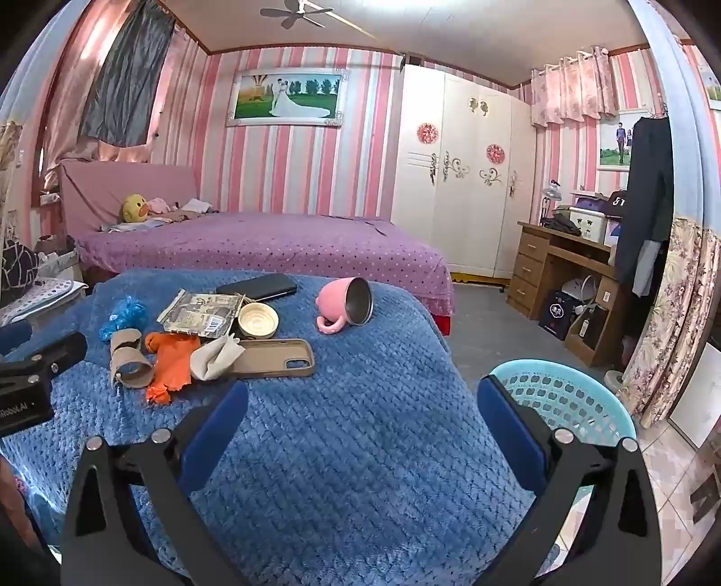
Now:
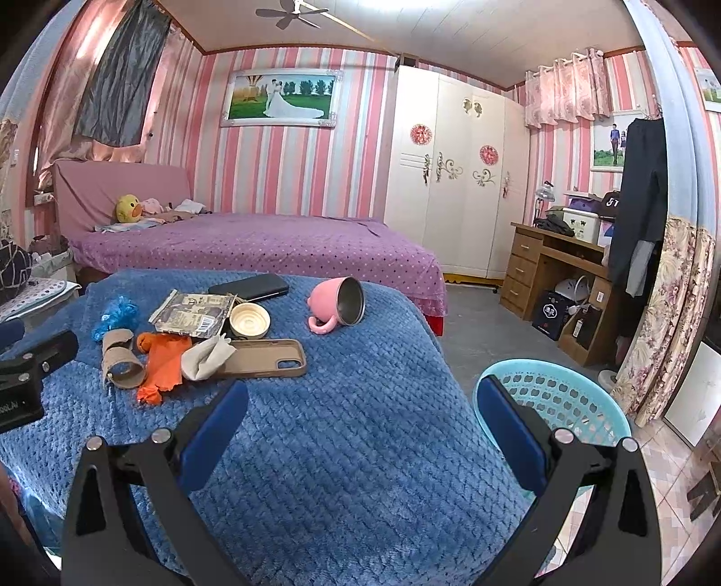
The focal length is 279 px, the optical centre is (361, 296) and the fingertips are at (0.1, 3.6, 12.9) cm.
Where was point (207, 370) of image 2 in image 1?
[216, 370]
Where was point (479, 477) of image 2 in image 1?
[485, 477]
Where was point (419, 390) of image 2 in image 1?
[427, 390]
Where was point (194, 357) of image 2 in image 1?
[203, 357]
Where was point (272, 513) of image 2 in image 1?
[281, 512]
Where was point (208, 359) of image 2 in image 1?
[217, 359]
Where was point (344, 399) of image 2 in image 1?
[353, 398]
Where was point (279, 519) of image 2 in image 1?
[287, 518]
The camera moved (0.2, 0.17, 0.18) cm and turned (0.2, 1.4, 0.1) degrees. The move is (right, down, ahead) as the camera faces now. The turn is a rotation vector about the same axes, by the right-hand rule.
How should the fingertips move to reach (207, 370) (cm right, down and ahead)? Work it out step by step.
In image 1: (216, 370)
Lens distortion: too large to triangulate
Depth by eye ~ 25.0 cm
Right of the camera ~ -15.9 cm
Down from the camera ~ 7.7 cm
From the fingertips = (right, down, depth) - fingertips = (-15.9, 7.7, 25.0) - (0.1, 3.6, 12.9) = (-16.0, 4.1, 12.1) cm
Between the fingers? no
